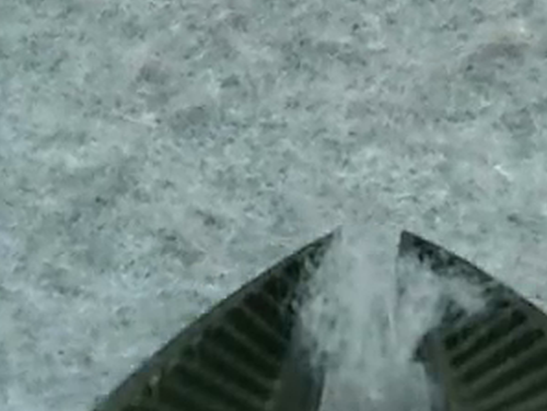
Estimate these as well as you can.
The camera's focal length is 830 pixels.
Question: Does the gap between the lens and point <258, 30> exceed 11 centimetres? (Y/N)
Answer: Y

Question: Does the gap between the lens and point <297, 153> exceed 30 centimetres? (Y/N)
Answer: N

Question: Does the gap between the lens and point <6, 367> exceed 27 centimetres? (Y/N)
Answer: N

